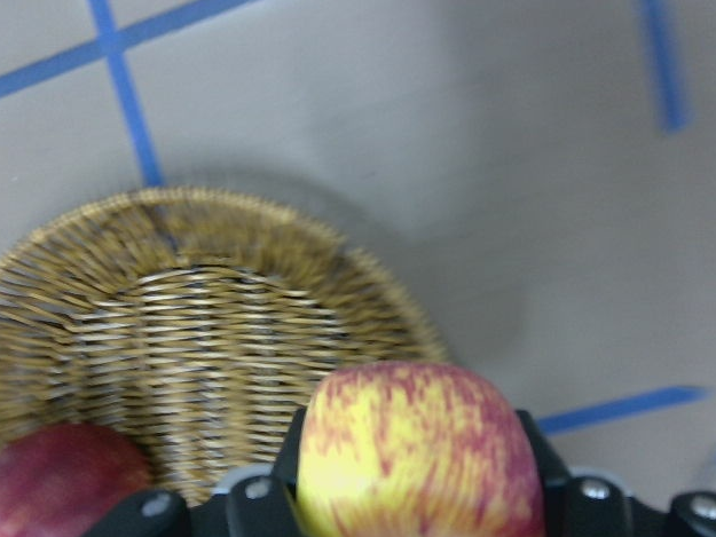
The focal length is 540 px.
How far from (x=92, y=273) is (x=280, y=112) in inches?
4.63

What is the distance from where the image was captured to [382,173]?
25.4cm

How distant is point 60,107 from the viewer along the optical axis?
266 millimetres

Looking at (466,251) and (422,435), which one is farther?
(466,251)

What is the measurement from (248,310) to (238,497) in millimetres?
166

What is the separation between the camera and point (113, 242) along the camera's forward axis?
24.8 centimetres

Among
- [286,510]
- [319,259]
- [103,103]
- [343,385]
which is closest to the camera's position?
[286,510]

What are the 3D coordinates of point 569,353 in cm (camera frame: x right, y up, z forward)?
(10.2, -4.1, 25.7)

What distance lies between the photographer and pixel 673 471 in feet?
0.852

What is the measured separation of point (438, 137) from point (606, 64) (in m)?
0.081

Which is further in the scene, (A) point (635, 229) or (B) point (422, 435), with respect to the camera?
(A) point (635, 229)

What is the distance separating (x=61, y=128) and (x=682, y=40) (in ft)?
0.966

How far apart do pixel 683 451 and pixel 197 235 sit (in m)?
0.256

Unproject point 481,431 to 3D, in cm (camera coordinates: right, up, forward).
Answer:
(2.7, -3.5, 11.6)

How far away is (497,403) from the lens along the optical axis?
12.5 cm

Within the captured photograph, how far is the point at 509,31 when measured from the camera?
9.40 inches

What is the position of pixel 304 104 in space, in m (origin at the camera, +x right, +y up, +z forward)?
(-0.026, 0.078, 0.254)

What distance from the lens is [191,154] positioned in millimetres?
263

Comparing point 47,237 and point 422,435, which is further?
point 47,237

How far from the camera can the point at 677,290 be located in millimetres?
248

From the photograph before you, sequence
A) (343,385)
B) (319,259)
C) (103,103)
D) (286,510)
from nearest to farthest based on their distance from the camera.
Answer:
(286,510) → (343,385) → (319,259) → (103,103)

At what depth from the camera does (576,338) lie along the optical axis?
0.256m

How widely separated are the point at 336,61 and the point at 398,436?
191mm
